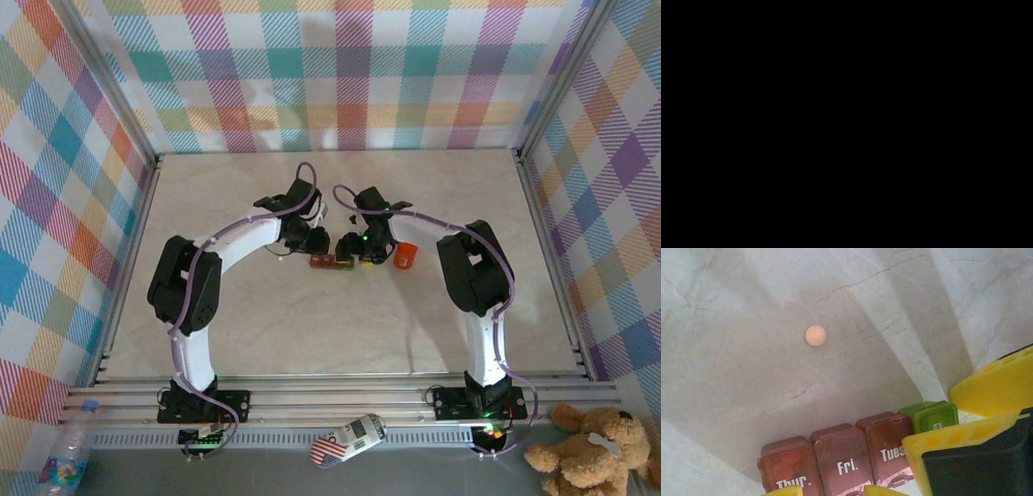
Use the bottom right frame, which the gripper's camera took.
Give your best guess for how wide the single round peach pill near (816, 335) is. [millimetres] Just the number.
12

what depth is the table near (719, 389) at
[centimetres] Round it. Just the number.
13

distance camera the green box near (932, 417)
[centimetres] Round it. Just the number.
14

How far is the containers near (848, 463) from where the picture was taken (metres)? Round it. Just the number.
0.13

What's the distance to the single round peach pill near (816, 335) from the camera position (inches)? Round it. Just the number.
6

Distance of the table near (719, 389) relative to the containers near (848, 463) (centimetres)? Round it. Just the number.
8

